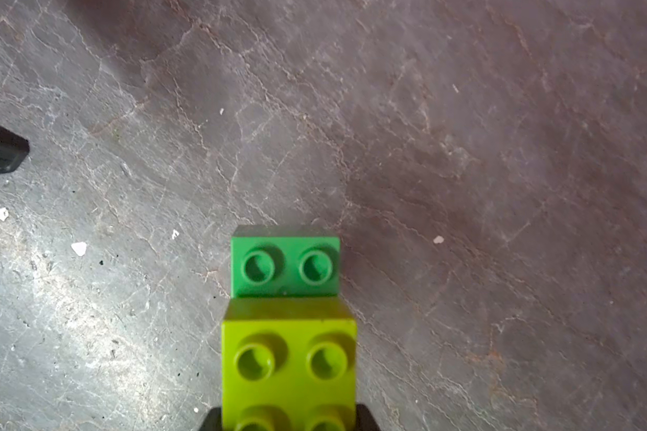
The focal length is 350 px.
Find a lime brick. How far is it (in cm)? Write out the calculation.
Position in the image: (288, 339)
Opposite edges: (222, 424), (354, 424)
Span in the image = 354 − 222 = 132 px
Physical span ≈ 3.0 cm
Distance from the camera = focal length × physical span / span in the image = 350 × 3.0 / 132 = 8.0 cm
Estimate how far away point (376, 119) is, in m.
0.239
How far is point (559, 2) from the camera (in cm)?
24.7
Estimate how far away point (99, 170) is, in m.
0.221
